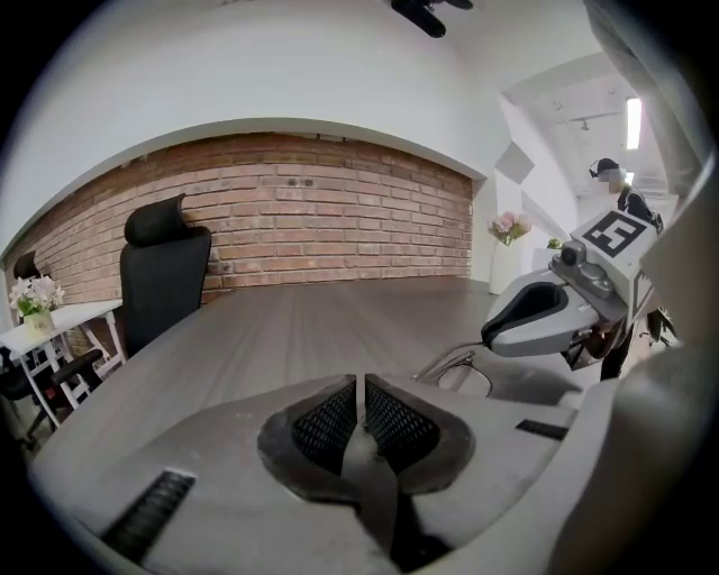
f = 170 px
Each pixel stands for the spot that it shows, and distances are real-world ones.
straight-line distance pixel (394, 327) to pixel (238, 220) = 29.1 inches
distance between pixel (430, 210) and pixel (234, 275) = 42.1 inches
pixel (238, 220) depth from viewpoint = 23.4 inches
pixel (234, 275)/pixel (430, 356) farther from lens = pixel (234, 275)
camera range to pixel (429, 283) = 29.0 inches
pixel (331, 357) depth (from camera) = 8.3 inches
